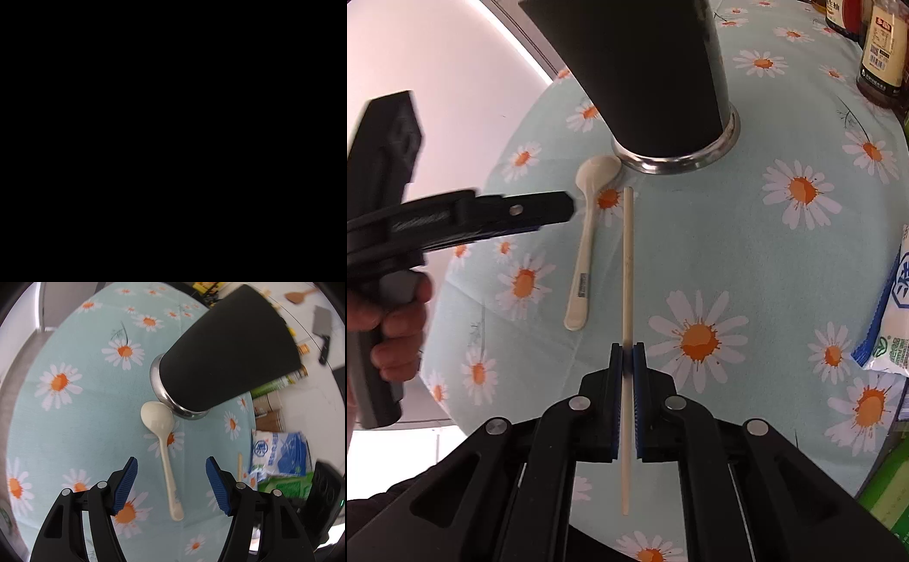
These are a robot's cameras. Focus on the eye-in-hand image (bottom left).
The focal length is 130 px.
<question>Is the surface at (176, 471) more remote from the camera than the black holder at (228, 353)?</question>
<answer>yes</answer>
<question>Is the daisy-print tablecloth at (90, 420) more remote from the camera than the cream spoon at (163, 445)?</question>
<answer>no</answer>
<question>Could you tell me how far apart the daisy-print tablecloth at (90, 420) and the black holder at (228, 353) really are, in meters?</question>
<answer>That's roughly 0.144 meters.</answer>
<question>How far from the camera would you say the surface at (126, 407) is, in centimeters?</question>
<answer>14.3 centimeters from the camera.</answer>
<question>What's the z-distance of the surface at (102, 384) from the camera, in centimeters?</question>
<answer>I'd say 13.1 centimeters.</answer>
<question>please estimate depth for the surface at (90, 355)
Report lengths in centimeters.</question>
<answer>Its depth is about 12.7 centimeters.</answer>
